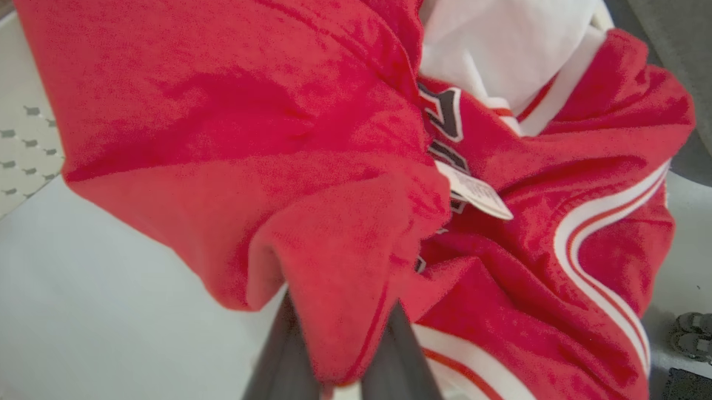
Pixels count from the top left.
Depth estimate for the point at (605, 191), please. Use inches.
Approx. 5.4 in.
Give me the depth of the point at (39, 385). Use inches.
Approx. 6.7 in.
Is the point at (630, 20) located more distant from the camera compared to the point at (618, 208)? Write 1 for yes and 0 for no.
1
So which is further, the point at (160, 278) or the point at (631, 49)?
The point at (160, 278).
